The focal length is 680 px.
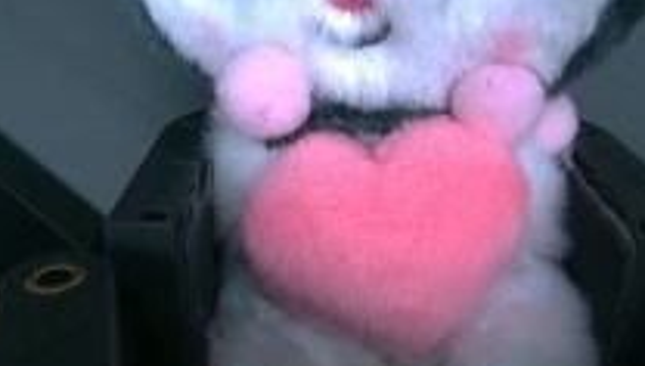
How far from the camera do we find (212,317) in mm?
79

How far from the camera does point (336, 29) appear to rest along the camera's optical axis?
6.1 centimetres

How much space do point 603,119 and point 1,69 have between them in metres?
0.120

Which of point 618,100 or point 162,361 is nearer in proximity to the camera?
point 162,361

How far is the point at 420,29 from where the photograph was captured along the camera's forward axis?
0.199ft

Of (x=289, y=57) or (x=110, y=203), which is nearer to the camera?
(x=289, y=57)

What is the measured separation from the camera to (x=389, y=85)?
6.4cm

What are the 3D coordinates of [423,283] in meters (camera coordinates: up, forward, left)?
(-0.009, 0.064, -0.009)

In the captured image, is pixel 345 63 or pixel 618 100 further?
pixel 618 100

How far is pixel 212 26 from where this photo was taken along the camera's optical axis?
64 mm

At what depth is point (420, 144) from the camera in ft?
0.208

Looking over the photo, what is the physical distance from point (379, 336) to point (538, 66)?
0.030 metres

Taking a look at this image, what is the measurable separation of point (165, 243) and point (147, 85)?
0.223 ft

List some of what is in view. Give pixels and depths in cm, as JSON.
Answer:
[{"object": "small plush toy", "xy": [367, 79], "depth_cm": 6.4}]

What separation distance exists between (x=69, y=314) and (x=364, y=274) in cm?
2.8

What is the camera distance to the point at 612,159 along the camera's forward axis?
8.6cm

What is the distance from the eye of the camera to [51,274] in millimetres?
71

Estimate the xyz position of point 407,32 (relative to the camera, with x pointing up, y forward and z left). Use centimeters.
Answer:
(1.4, 6.1, -0.8)
